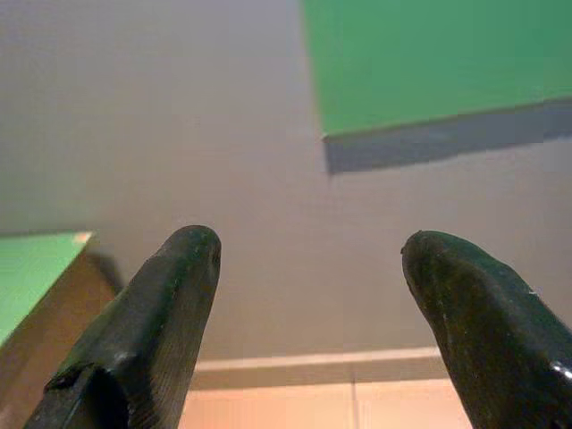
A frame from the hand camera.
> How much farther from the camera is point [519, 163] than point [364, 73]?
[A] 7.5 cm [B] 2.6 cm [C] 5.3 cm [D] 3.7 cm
A
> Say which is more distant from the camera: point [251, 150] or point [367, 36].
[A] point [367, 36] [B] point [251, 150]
B
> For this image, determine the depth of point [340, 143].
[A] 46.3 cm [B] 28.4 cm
A
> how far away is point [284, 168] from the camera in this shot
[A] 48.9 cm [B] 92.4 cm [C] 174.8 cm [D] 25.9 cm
A
